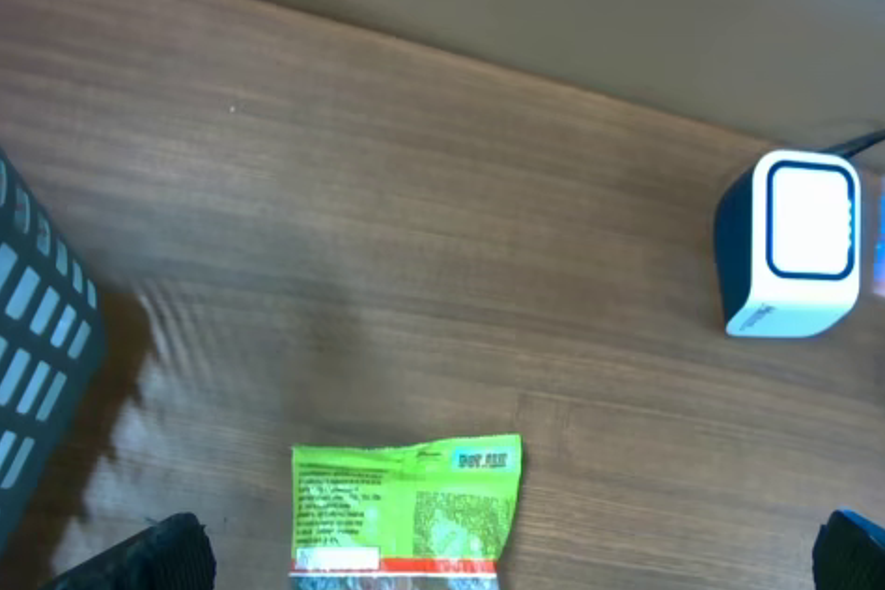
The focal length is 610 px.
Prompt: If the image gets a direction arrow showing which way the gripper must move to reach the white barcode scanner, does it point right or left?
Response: right

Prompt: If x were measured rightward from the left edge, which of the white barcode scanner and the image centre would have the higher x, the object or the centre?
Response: the object

